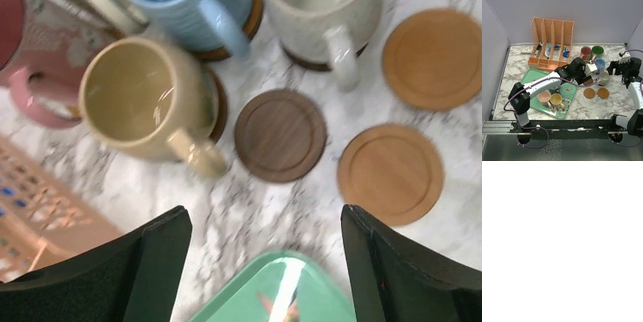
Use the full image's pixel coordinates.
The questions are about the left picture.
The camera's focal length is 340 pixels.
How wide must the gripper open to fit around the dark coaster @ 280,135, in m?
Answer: Approximately 0.089 m.
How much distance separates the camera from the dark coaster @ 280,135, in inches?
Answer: 12.7 in, roughly.
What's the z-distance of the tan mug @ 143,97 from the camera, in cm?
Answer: About 32.2 cm from the camera.
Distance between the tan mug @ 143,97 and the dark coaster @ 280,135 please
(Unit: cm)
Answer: approx 13.5 cm
